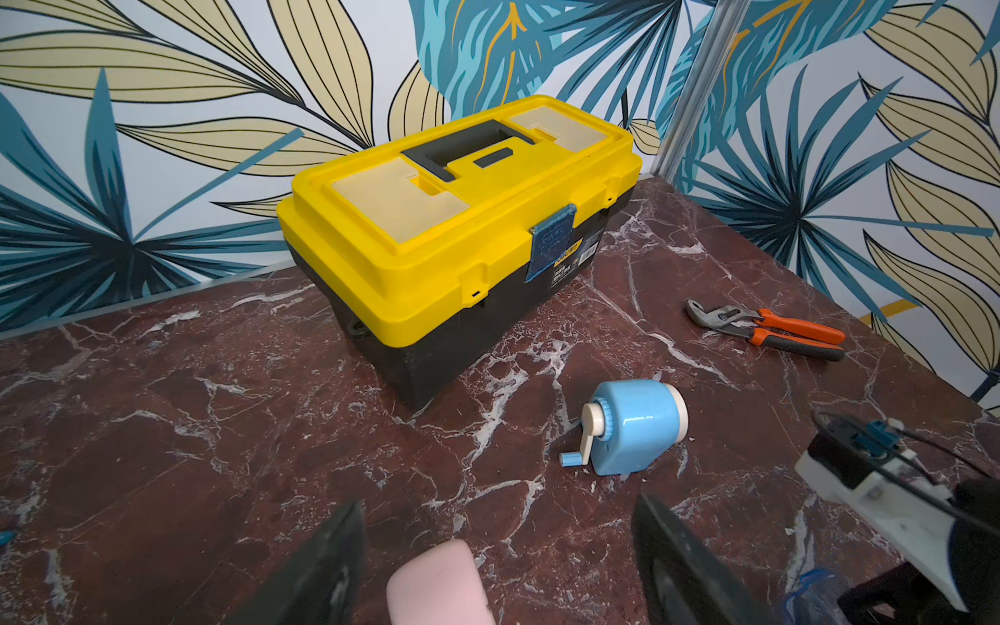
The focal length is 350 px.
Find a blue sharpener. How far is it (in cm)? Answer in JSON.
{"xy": [633, 411], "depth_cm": 28.5}
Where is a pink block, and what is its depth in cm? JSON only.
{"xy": [435, 593], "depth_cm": 20.5}
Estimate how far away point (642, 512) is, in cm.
9.0
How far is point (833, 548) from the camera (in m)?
0.315
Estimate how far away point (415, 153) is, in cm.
32.5
